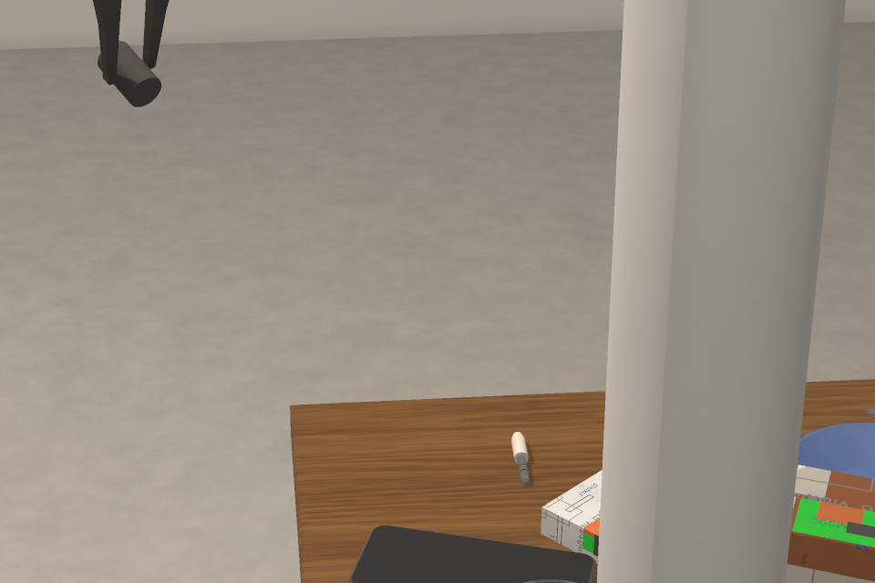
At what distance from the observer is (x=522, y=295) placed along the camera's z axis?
9.616 ft

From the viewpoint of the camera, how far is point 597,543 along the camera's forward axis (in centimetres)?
112.4

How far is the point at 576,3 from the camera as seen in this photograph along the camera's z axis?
429.6cm

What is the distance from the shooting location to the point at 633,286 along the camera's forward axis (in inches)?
18.95

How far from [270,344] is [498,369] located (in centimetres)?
38.4

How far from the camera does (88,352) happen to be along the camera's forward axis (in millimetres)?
2719

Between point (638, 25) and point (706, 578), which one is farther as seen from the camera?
point (706, 578)

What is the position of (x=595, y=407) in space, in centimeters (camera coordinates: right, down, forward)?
(12.6, 9.3, 132.1)

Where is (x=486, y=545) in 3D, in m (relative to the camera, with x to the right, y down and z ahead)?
(0.033, 0.174, 1.135)

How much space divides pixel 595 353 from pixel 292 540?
0.713 metres

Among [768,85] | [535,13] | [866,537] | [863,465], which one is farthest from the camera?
[535,13]

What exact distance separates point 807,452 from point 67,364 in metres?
1.691

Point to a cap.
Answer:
[134, 77]

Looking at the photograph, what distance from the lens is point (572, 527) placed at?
44.73 inches

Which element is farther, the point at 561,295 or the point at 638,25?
the point at 561,295

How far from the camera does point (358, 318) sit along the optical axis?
2.842m

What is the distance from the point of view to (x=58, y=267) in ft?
9.861

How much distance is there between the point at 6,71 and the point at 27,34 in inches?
7.12
